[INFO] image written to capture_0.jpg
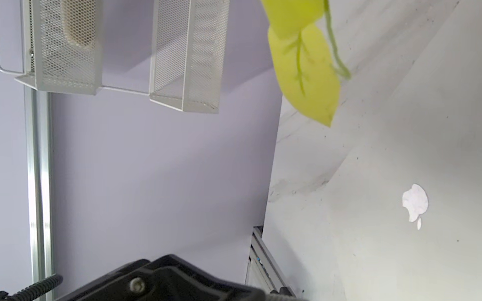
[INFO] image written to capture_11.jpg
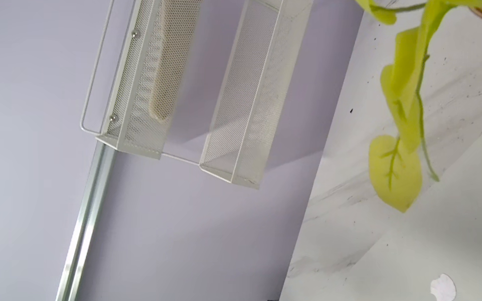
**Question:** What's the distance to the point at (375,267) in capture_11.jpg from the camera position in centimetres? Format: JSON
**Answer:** {"estimate_cm": 40.8}

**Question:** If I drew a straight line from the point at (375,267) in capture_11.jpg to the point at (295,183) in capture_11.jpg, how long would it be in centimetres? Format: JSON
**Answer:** {"estimate_cm": 34.4}

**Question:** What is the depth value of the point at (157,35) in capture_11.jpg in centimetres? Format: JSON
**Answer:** {"estimate_cm": 55.0}

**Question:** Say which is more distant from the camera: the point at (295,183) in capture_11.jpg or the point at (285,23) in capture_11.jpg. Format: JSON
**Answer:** {"estimate": "point at (295,183) in capture_11.jpg"}

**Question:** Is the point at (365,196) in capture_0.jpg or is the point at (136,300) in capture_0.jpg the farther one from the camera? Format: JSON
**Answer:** {"estimate": "point at (365,196) in capture_0.jpg"}

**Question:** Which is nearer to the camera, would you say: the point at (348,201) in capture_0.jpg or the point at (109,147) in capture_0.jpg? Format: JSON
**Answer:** {"estimate": "point at (348,201) in capture_0.jpg"}

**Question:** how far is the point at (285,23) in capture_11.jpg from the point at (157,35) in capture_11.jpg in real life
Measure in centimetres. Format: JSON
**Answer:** {"estimate_cm": 19.4}

